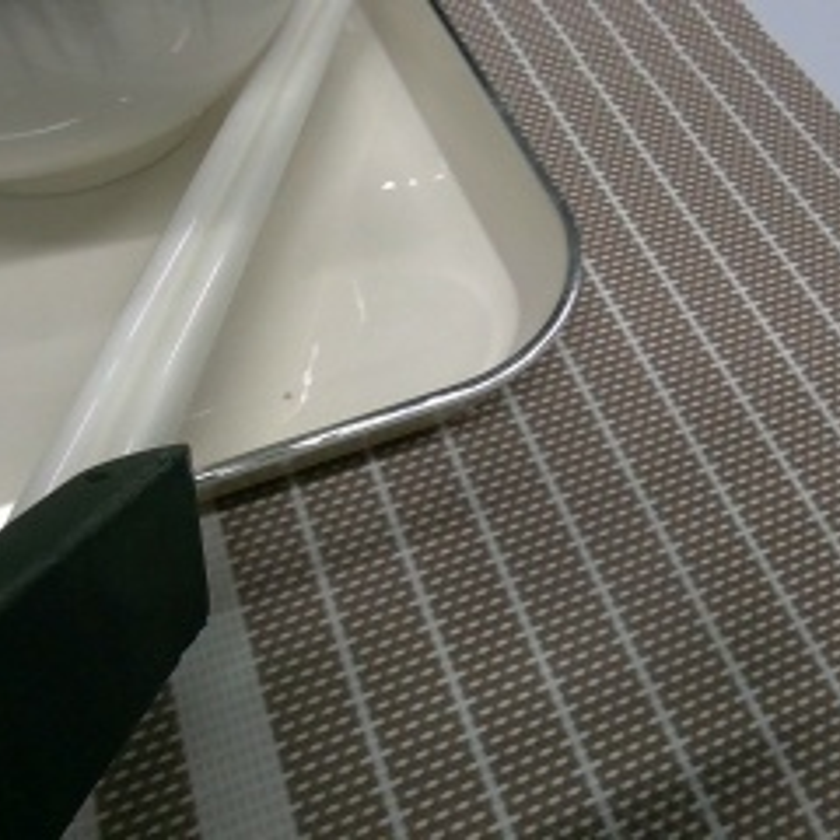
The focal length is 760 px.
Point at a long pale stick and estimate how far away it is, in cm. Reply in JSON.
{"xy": [197, 299], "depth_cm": 12.0}
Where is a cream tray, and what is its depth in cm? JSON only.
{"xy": [463, 278], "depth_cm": 14.1}
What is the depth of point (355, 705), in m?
0.104
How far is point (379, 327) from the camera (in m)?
0.135
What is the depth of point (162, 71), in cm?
10.9
